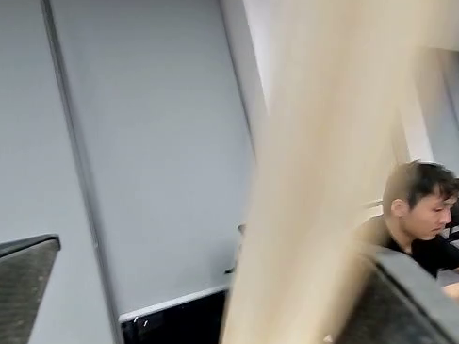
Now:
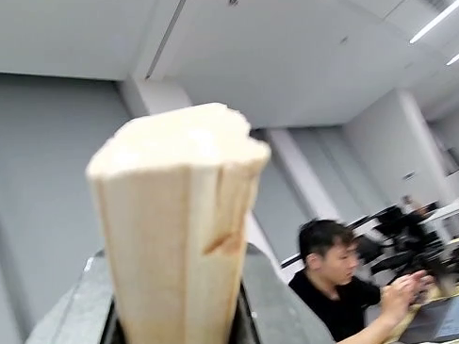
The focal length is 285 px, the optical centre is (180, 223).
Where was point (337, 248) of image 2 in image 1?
[434, 198]
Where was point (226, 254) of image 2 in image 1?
moved
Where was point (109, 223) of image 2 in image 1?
moved
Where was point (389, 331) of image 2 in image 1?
out of view
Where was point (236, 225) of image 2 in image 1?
moved
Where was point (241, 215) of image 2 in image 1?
moved
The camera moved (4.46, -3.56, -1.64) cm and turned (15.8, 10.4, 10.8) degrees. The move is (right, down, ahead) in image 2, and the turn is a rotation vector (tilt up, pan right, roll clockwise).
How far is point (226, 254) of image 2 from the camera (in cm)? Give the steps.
Same point in image 1: it moved, so can't triangulate
Depth by eye ≈ 5.7 cm
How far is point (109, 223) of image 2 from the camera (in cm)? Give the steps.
Same point in image 1: it moved, so can't triangulate
Depth by eye ≈ 5.4 cm
